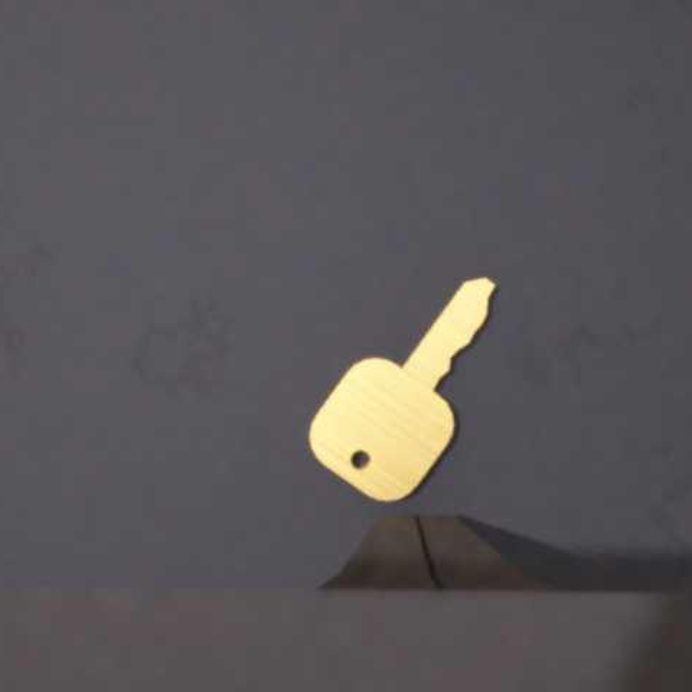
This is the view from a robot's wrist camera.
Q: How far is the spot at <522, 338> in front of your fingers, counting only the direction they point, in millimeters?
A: roughly 5mm
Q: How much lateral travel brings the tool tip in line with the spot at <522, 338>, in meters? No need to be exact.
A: right: 0.02m
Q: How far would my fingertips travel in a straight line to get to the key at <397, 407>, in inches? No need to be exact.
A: roughly 1in
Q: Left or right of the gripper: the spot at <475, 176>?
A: right
